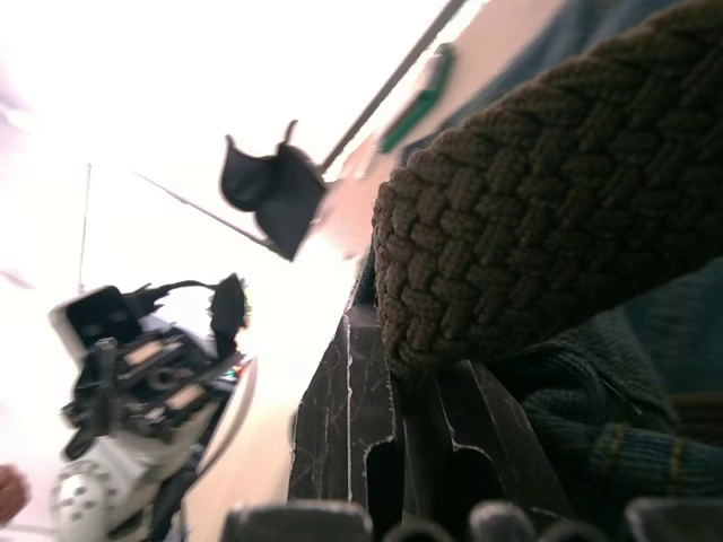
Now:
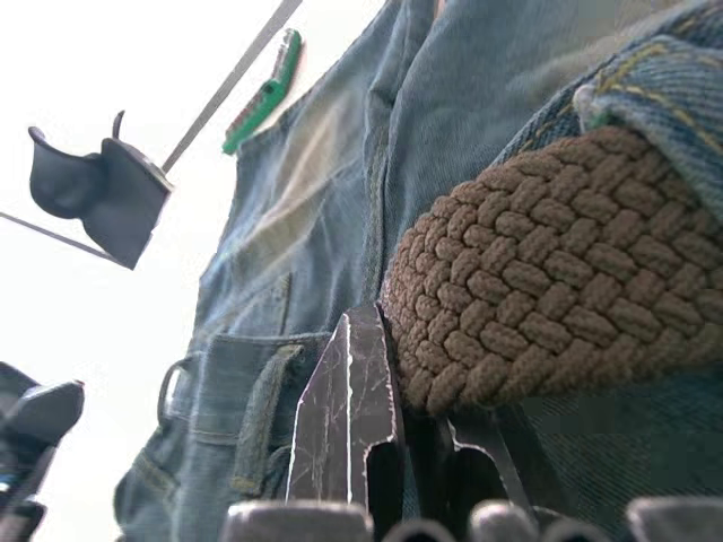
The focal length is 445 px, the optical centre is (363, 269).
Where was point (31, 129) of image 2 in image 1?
[227, 136]
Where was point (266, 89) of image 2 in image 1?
[420, 97]
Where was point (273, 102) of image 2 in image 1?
[430, 108]
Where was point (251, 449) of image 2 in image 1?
hidden
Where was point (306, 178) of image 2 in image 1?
hidden
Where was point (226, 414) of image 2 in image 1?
hidden
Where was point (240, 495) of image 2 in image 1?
hidden
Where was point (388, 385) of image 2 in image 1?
on the gripper
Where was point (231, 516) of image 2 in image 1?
on the gripper
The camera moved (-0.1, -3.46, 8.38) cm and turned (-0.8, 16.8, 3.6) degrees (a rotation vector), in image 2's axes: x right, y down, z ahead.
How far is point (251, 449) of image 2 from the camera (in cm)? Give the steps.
Same point in image 1: hidden, so can't triangulate
Estimated depth ≈ 17.9 cm
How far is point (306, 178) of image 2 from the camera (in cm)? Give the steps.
Same point in image 1: hidden, so can't triangulate
Estimated depth ≈ 32.3 cm
